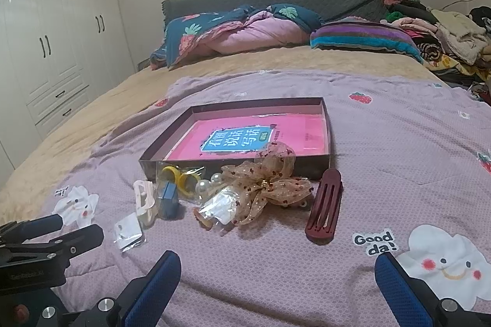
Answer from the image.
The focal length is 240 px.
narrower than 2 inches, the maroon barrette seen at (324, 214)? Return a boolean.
true
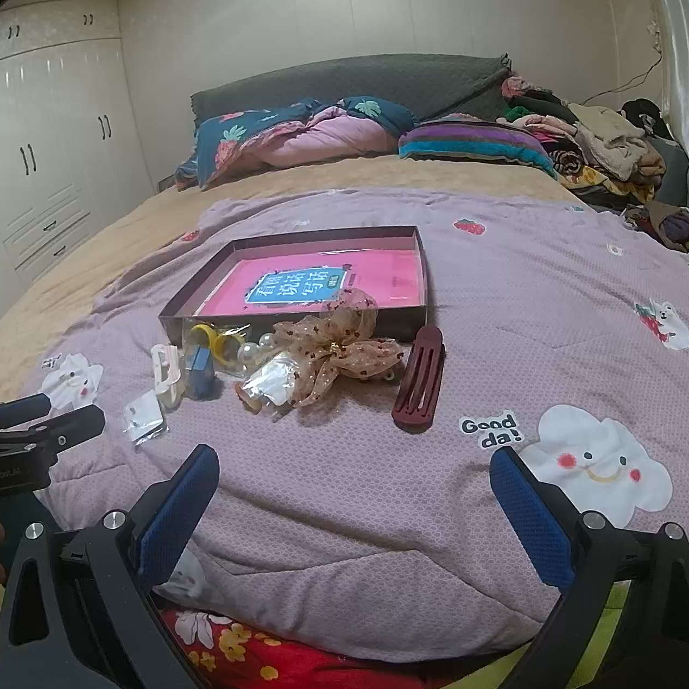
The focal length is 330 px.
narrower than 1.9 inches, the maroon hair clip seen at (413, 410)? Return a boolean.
true
